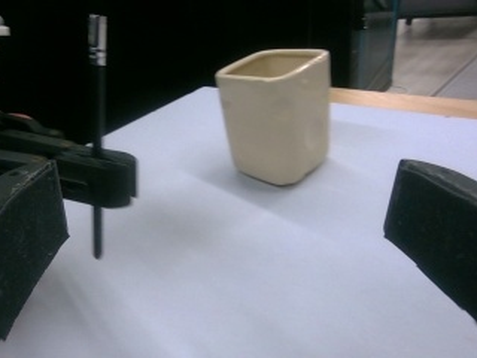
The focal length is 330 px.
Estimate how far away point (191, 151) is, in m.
0.415
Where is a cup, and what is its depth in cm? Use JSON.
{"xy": [273, 85], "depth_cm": 25.3}
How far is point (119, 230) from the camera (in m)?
0.310
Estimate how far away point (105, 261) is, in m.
0.278
